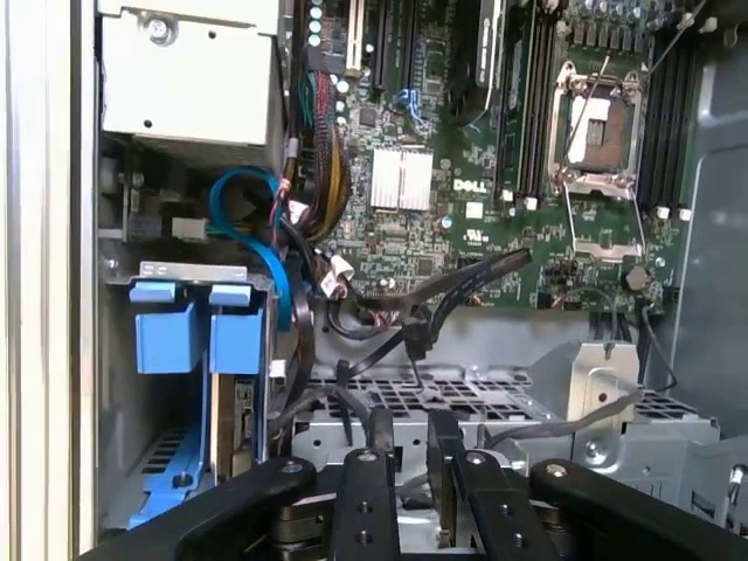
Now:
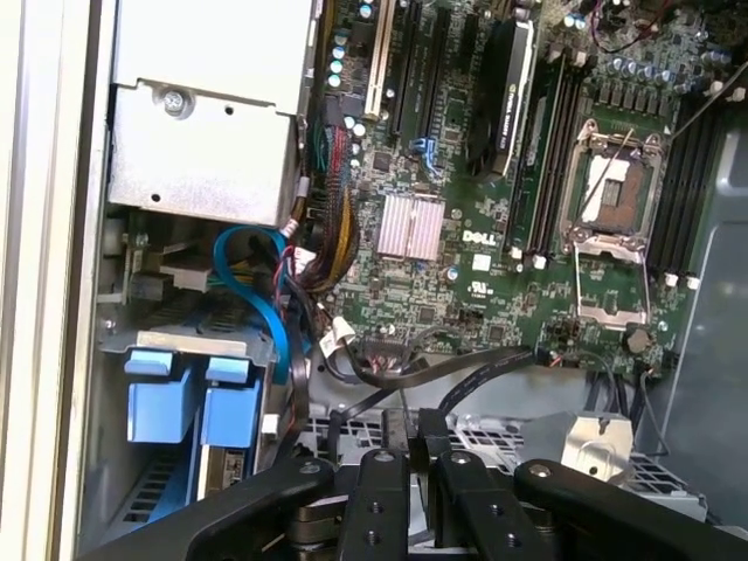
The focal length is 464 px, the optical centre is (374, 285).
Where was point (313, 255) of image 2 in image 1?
[307, 205]
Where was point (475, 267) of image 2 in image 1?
[468, 215]
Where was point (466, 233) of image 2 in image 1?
[457, 181]
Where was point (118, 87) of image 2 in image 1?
[103, 16]
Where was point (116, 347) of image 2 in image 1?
[120, 280]
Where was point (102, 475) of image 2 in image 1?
[116, 419]
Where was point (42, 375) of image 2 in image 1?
[51, 300]
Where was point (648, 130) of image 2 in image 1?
[625, 68]
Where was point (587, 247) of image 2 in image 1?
[577, 186]
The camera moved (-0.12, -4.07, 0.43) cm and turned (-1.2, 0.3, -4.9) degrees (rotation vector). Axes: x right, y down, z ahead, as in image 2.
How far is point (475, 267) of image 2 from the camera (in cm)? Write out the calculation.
Match in image 1: (468, 215)
Lens distortion: small
Corrected for the turn = (468, 215) rotated by (1.2, -0.3, 4.9) degrees = (472, 213)
Parallax in y = 213 - 267 = -54 px
Pixels from centre = 213 - 285 = -72 px
Depth = (focal length * move down - pixels from centre * move ahead) / parallax = (464 * (-4.07) - (-72) * 0.43) / (-54) = (-1888.48 - (-30.96)) / (-54) = -1857.52 / (-54) = 34.4 cm
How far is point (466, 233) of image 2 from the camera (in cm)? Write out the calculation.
Match in image 1: (457, 181)
Lens distortion: small
Corrected for the turn = (457, 181) rotated by (1.2, -0.3, 4.9) degrees = (464, 178)
Parallax in y = 178 - 233 = -55 px
Pixels from centre = 178 - 285 = -107 px
Depth = (focal length * move down - pixels from centre * move ahead) / parallax = (464 * (-4.07) - (-107) * 0.43) / (-55) = (-1888.48 - (-46.01)) / (-55) = -1842.47 / (-55) = 33.5 cm
